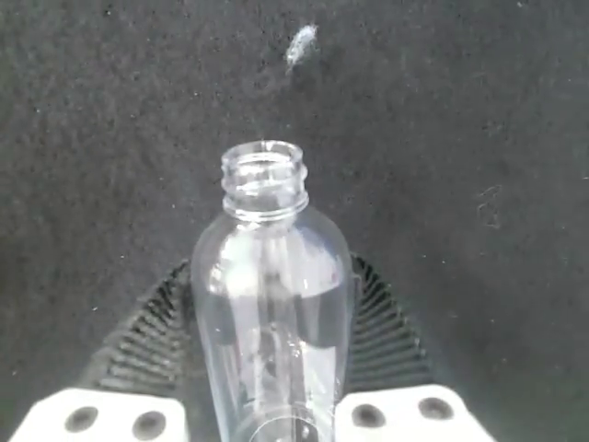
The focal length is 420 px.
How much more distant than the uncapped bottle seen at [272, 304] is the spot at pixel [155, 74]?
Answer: 0.051 m.
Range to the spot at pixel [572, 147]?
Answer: 0.156 m.
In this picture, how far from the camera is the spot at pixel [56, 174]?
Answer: 0.159 m.
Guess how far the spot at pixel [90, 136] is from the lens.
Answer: 0.157 m.
